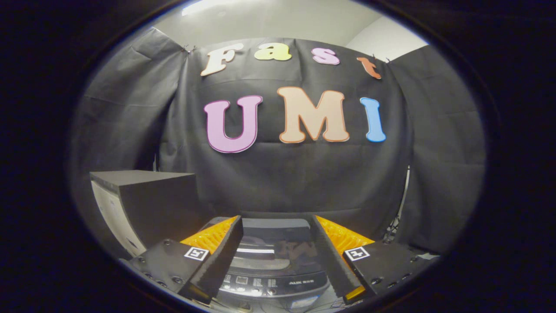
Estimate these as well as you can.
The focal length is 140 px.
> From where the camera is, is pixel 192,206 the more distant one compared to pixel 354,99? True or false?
False
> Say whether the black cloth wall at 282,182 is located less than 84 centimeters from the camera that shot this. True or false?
True
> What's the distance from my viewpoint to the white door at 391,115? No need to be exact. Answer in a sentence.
I don't see a white door.
